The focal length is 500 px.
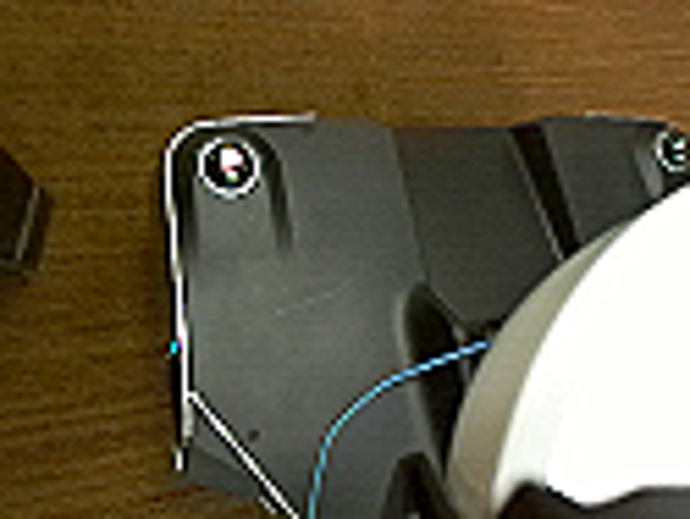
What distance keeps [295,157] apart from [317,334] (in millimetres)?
176

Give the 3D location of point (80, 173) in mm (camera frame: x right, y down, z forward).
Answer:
(-371, -120, 718)

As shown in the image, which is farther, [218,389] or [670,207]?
[218,389]

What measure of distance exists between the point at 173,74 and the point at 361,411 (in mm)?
596

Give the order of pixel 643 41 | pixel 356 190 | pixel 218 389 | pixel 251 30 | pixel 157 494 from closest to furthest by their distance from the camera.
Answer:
pixel 218 389 < pixel 356 190 < pixel 157 494 < pixel 251 30 < pixel 643 41

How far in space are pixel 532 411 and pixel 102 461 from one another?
0.68m

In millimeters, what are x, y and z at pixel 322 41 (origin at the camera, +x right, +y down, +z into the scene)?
(-36, -364, 837)

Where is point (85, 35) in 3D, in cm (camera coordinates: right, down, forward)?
(-38.0, -32.9, 75.1)

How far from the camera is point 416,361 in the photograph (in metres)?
0.45

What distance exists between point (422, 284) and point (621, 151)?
13.24 inches

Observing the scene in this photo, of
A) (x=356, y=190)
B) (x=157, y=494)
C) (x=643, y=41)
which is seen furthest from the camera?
(x=643, y=41)

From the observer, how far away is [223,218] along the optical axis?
45.8 centimetres

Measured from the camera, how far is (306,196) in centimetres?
48.4

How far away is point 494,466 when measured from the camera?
12.6cm

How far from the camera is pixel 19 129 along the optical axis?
0.70 meters

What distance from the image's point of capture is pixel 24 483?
640mm

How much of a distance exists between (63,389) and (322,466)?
436mm

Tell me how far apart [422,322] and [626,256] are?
0.34 metres

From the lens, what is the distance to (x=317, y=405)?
421 mm

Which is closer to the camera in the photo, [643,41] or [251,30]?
[251,30]

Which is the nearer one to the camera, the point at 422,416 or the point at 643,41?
the point at 422,416

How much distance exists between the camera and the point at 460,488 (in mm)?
141

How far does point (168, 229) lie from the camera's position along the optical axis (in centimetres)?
44.3
